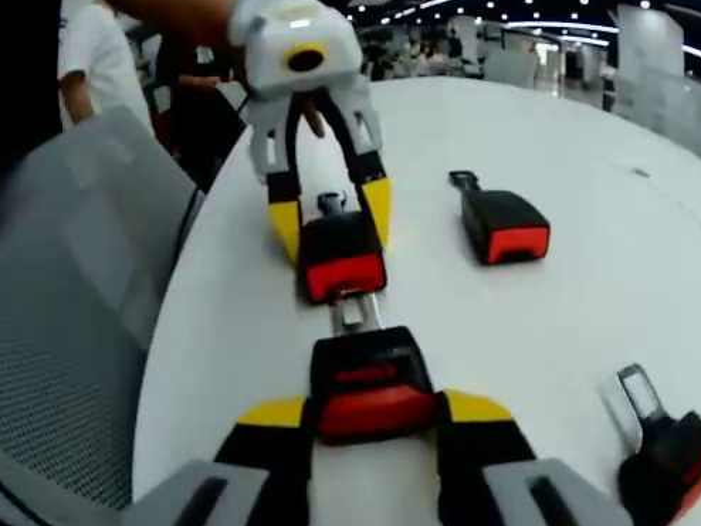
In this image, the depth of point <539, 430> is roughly 9.5 cm.
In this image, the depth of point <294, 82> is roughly 15.4 cm.
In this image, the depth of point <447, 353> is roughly 13.9 cm.
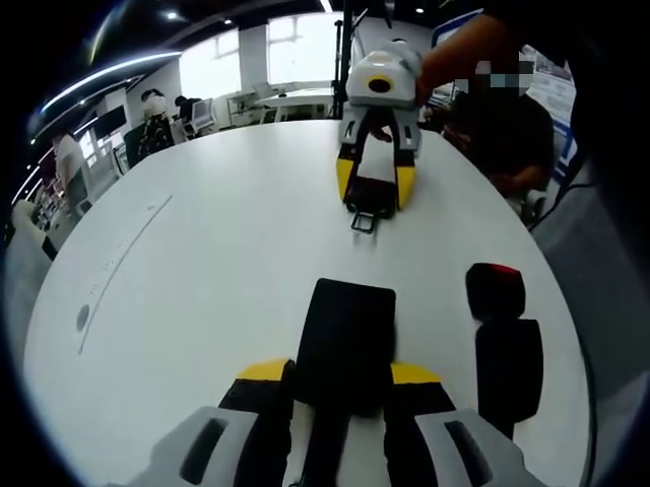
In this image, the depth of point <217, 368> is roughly 12.0 cm.
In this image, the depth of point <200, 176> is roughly 32.2 cm.
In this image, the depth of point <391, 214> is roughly 22.7 cm.
